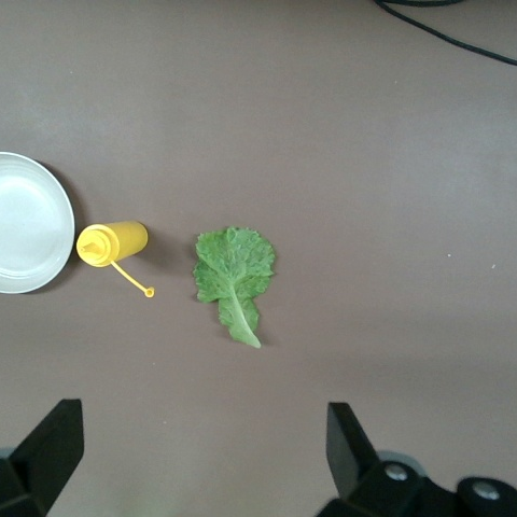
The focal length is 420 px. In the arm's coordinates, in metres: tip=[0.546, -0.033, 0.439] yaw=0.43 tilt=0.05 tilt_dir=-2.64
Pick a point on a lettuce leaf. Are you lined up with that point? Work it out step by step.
Lettuce leaf: at (232, 271)
Spot straight below the gripper: (240, 266)
Offset right in the picture ≈ -0.012 m
Offset up in the picture ≈ -0.007 m
Picture right, in the arm's axes = (cos(yaw), sin(yaw)) = (cos(0.43), sin(0.43)) = (0.909, 0.417)
Picture up, in the arm's axes = (-sin(yaw), cos(yaw)) = (-0.417, 0.909)
Move = offset right × picture right + offset up × picture up = -0.012 × (0.909, 0.417) + (-0.007) × (-0.417, 0.909) = (-0.008, -0.011) m
Target = tip + move = (0.546, -0.033) + (-0.008, -0.011) = (0.538, -0.044) m
Length of the move = √((-0.008)² + (-0.011)²) = 0.014 m
Lined up (within 0.02 m)? 0.014 < 0.02, so yes
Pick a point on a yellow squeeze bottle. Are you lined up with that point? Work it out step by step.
Yellow squeeze bottle: at (102, 245)
Spot straight below the gripper: (240, 266)
Offset right in the picture ≈ -0.149 m
Offset up in the picture ≈ 0.042 m
Picture right, in the arm's axes = (cos(yaw), sin(yaw)) = (cos(0.43), sin(0.43)) = (0.909, 0.417)
Picture up, in the arm's axes = (-sin(yaw), cos(yaw)) = (-0.417, 0.909)
Move = offset right × picture right + offset up × picture up = -0.149 × (0.909, 0.417) + 0.042 × (-0.417, 0.909) = (-0.153, -0.024) m
Target = tip + move = (0.546, -0.033) + (-0.153, -0.024) = (0.393, -0.057) m
Length of the move = √((-0.153)² + (-0.024)²) = 0.155 m
Lined up (within 0.02 m)? 0.155 ≥ 0.02, so no
